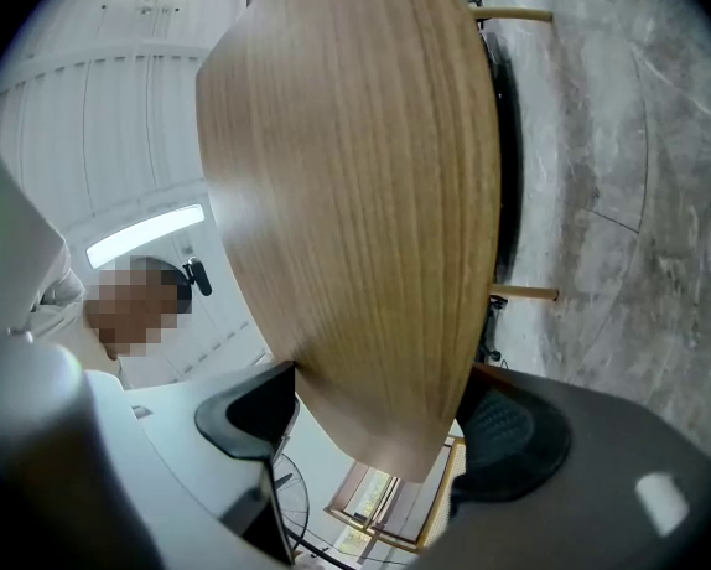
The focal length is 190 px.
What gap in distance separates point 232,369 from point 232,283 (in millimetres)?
1119

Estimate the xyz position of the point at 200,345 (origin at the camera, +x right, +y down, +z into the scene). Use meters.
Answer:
(-1.955, 0.765, 1.960)

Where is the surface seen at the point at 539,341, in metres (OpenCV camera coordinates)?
(0.735, 0.240, 0.544)

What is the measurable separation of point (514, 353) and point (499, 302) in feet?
1.648

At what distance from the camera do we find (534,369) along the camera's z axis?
52.9 cm

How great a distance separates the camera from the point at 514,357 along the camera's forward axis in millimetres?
733

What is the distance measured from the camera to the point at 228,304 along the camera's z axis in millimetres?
2267

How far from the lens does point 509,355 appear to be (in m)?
0.809

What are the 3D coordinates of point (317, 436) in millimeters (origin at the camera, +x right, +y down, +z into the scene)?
(-340, 1297, 1359)

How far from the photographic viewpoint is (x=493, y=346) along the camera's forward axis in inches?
44.12

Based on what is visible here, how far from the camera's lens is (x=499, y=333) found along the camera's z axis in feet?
3.421

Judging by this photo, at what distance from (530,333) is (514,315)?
0.242 metres

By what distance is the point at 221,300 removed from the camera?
2169mm

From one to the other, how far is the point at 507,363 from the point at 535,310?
14.94 inches

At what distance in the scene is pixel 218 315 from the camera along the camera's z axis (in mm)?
2163

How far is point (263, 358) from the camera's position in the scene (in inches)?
95.02
